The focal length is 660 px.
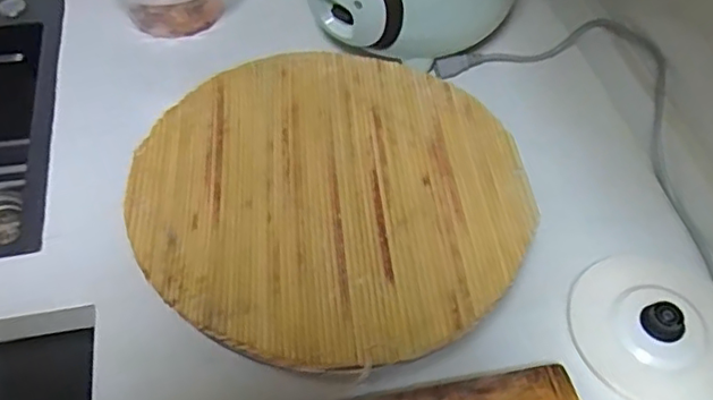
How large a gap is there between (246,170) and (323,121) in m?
0.09

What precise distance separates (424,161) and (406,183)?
1.19 inches

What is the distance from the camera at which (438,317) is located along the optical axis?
0.48 metres

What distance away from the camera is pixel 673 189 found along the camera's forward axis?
66.6cm

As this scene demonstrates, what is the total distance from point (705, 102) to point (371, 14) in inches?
14.25

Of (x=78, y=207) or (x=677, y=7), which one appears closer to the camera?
(x=78, y=207)

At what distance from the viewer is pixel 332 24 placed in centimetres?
76.6

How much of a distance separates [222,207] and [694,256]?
1.448 ft

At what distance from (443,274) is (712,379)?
10.17 inches

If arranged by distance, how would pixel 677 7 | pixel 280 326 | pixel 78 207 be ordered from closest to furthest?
pixel 280 326
pixel 78 207
pixel 677 7

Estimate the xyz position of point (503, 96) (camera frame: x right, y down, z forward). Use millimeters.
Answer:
(170, -119, 767)

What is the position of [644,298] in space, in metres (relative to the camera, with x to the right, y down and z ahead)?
(0.261, 0.090, 0.593)

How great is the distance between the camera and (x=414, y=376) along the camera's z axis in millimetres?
558

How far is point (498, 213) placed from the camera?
53.7cm

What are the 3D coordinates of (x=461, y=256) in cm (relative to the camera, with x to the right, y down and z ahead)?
(8.2, 4.4, 51.2)

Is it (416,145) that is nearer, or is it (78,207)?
(416,145)

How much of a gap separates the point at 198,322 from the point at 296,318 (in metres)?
0.07

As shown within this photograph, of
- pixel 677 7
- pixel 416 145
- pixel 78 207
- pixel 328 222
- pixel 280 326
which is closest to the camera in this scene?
pixel 280 326

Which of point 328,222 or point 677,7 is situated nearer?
point 328,222

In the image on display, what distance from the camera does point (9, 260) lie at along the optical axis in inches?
24.80

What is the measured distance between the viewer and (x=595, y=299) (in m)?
0.59

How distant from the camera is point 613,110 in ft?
2.47

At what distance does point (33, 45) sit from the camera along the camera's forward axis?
35.27 inches
